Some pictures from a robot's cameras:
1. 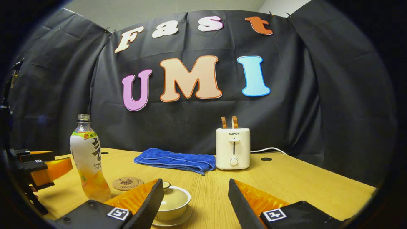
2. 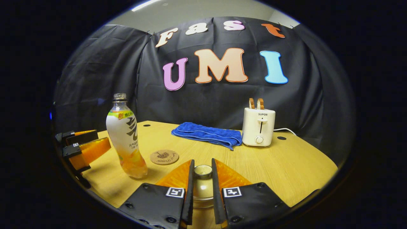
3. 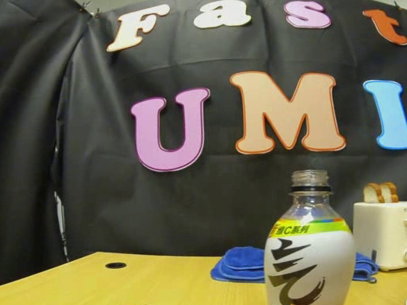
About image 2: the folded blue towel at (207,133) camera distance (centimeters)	45.6
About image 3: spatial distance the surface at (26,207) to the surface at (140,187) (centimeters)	46.9
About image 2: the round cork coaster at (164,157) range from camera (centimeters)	26.6
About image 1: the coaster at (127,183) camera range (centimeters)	26.7
